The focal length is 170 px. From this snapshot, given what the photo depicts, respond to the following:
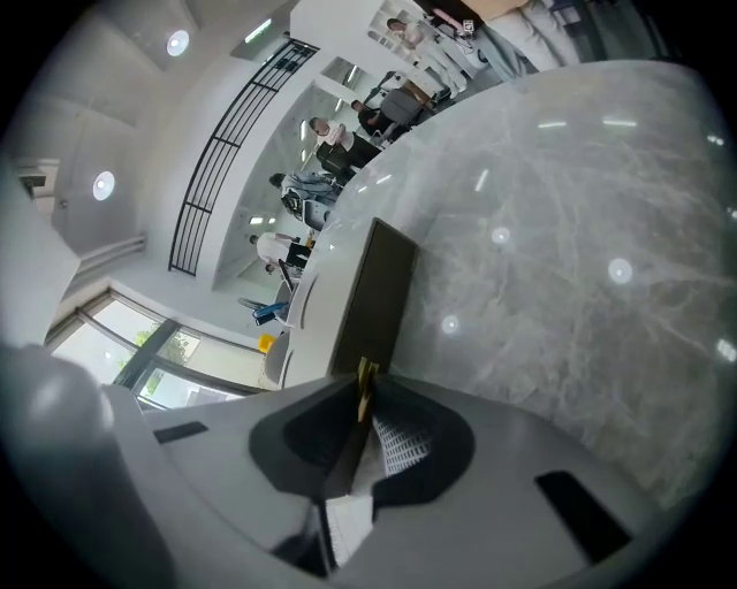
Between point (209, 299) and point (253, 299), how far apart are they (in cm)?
106.7

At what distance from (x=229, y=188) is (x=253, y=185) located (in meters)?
0.76

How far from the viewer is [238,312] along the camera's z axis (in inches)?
120.46

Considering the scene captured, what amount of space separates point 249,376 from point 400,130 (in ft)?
15.98

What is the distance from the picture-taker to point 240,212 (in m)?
3.26

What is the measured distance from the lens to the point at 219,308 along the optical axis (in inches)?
109.41

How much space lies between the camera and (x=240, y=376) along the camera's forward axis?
221.4 cm

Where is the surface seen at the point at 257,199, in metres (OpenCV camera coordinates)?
(-3.066, -2.494, 3.920)

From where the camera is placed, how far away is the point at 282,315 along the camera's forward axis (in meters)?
0.31

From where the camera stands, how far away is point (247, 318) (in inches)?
120.31

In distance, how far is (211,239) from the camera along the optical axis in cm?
279.1

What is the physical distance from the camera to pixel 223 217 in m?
2.75

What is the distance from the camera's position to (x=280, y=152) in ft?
11.30

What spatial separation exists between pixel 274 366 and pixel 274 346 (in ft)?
0.33

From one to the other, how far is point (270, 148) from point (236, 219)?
1.75m

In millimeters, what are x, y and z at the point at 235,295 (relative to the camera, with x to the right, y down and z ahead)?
(-3138, 107, 3456)

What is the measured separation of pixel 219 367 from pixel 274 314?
3082mm

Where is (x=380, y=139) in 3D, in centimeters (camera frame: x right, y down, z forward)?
(19.3, -262.0, 243.0)
